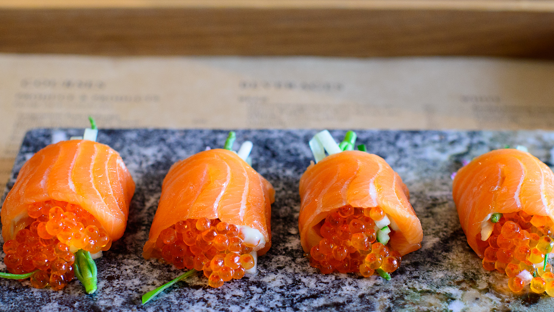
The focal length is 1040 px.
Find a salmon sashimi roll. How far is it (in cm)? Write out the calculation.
Position in the image: (65, 213)
Opposite edges: (29, 277), (103, 144)
Apparent size = √((103 − 29)² + (277 − 144)²) = 152 px
True size ≈ 4.8 cm
Depth = focal length × true size / apparent size = 1040 × 4.8 / 152 = 32.8 cm
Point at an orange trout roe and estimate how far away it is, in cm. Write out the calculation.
Position in the image: (53, 243)
Opposite edges: (9, 271), (93, 216)
Apparent size = √((93 − 9)² + (271 − 216)²) = 100 px
True size ≈ 3.1 cm
Depth = focal length × true size / apparent size = 1040 × 3.1 / 100 = 32.2 cm
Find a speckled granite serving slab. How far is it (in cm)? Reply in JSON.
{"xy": [305, 300], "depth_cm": 32.1}
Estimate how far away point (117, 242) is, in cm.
33.9
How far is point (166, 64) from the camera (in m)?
0.438
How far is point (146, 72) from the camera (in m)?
0.432
